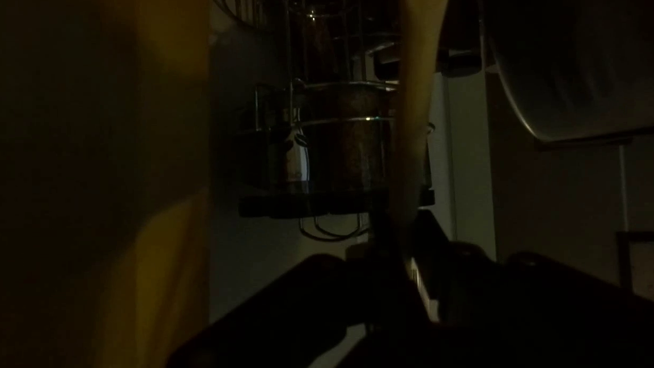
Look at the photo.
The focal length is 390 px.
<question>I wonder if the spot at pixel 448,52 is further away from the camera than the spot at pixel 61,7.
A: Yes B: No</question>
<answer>A</answer>
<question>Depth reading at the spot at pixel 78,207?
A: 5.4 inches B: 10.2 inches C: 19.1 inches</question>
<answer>A</answer>
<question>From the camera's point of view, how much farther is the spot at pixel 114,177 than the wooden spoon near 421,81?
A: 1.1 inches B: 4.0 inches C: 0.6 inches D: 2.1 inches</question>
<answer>A</answer>
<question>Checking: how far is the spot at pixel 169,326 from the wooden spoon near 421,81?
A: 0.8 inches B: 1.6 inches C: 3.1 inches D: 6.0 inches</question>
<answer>D</answer>
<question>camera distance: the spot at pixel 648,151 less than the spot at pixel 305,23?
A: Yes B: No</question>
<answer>B</answer>
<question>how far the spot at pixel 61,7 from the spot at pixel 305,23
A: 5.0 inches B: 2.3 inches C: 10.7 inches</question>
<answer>C</answer>
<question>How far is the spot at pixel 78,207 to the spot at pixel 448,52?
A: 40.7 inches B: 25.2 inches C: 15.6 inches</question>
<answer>C</answer>
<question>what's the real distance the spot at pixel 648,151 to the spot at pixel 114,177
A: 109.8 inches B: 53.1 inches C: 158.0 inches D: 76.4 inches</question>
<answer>A</answer>
